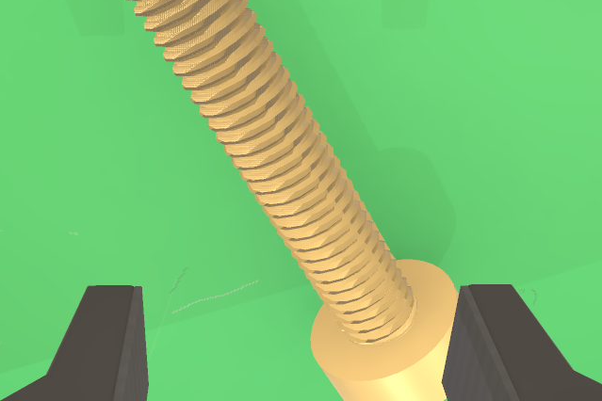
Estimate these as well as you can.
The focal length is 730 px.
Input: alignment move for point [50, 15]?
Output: Left 1.6 in, up 1.3 in.
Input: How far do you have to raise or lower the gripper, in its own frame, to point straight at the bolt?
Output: Up 0.5 in.
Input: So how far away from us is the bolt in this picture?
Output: 4.6 in.
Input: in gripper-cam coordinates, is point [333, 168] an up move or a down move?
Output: Up.
